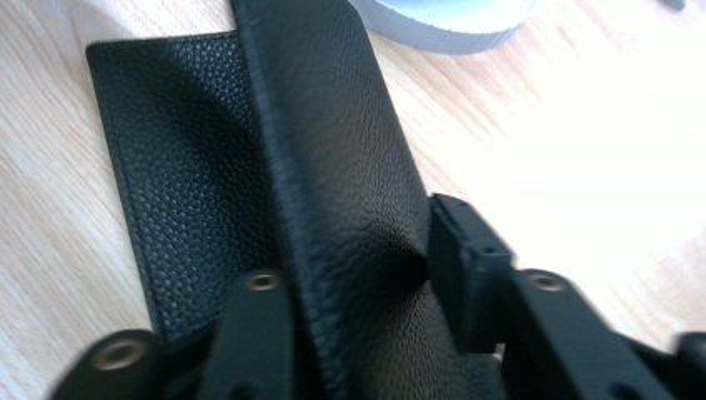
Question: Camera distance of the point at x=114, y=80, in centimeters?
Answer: 11.8 centimeters

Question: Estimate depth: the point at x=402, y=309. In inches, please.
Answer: 3.1 inches

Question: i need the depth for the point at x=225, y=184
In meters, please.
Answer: 0.098 meters

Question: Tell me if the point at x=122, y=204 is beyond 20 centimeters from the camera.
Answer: no

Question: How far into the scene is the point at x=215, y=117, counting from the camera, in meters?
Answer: 0.106 meters

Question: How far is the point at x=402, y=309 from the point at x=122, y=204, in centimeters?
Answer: 9.0 centimeters

